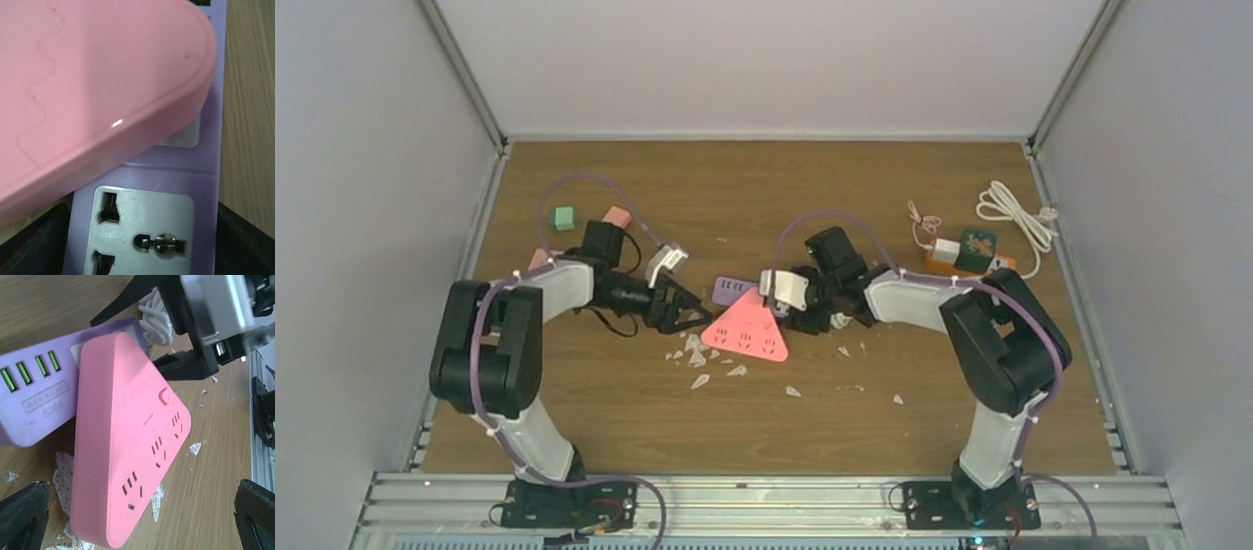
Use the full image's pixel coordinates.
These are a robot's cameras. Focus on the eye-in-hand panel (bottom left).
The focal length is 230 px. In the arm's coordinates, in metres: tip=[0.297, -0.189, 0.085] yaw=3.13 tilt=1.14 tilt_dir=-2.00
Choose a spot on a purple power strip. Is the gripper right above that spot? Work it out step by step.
Purple power strip: at (21, 401)
Where the gripper would land: (86, 508)
Gap right in the image ≈ -0.050 m
Gap up in the image ≈ 0.047 m
Image right, in the arm's axes = (cos(yaw), sin(yaw)) = (cos(3.13), sin(3.13)) = (-1.000, 0.012)
Image up, in the arm's axes = (-sin(yaw), cos(yaw)) = (-0.012, -1.000)
Move = gap right * image right + gap up * image up = -0.050 * (-1.000, 0.012) + 0.047 * (-0.012, -1.000) = (0.049, -0.048) m
Goal = tip + move = (0.297, -0.189) + (0.049, -0.048) = (0.346, -0.237) m
Distance to move = sqrt(0.049^2 + (-0.048)^2) = 0.069 m
Lined up (within 0.02 m)? 0.069 >= 0.02, so no
